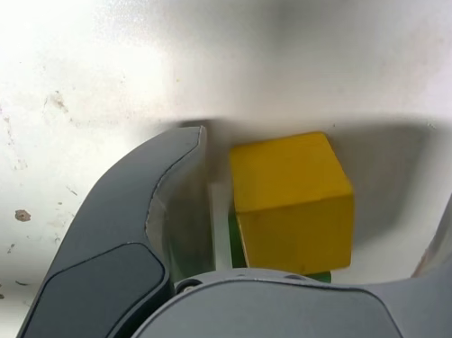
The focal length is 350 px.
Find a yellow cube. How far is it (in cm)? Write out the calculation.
Location: (292, 187)
Opposite edges: (237, 215), (352, 196)
Apparent size = √((352 - 237)² + (215 - 196)²) = 117 px
Physical size ≈ 3.9 cm
Depth = focal length × physical size / apparent size = 350 × 3.9 / 117 = 11.7 cm
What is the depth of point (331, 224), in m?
0.122
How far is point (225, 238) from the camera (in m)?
0.184
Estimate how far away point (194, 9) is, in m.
0.119
